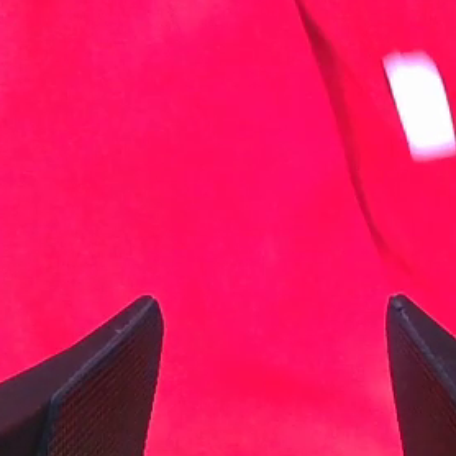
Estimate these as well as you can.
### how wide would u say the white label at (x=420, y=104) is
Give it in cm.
About 1.7 cm

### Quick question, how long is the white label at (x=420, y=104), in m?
About 0.037 m

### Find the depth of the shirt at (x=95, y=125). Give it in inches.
About 9.2 in

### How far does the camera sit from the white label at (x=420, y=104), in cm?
About 21.8 cm

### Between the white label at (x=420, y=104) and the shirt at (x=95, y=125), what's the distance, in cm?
About 11.6 cm

